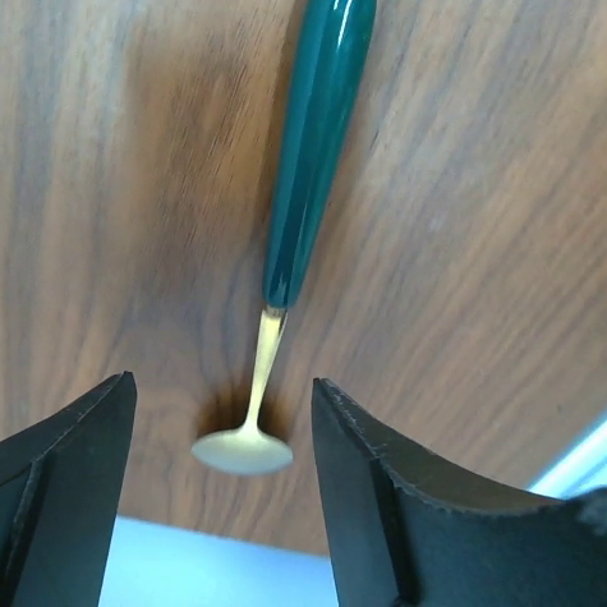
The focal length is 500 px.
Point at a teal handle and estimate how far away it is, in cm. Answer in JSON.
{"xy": [336, 28], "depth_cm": 10.5}
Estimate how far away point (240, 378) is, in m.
0.181
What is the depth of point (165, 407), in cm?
19.1
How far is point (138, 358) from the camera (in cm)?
17.6
